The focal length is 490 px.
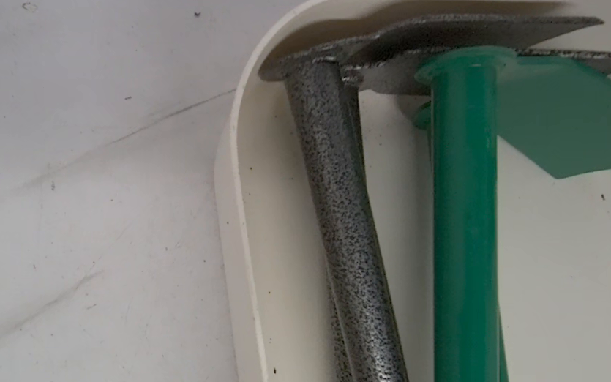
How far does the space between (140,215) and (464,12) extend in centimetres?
15.6

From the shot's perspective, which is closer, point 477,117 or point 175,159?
point 477,117

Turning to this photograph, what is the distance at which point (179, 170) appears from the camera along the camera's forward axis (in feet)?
0.76

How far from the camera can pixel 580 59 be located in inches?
8.57

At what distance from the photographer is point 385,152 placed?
0.27 m

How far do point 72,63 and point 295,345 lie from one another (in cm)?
16.5

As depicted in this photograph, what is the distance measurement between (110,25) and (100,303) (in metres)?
0.12

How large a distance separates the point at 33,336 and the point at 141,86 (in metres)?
0.12

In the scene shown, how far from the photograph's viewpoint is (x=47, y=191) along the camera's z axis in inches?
8.17

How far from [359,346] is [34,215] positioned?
15.1 centimetres

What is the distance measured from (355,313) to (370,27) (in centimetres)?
10.8

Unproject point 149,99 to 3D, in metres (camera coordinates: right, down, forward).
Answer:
(-0.075, -0.041, 0.230)

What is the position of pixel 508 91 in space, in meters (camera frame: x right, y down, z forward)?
(0.080, -0.037, 0.230)

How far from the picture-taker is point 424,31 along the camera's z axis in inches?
8.02

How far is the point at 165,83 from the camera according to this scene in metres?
0.23

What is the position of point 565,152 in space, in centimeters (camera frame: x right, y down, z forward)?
(12.4, -1.6, 28.0)

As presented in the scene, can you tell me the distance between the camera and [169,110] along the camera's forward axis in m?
0.23

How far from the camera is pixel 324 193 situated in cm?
20.0

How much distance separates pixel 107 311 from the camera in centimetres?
21.1
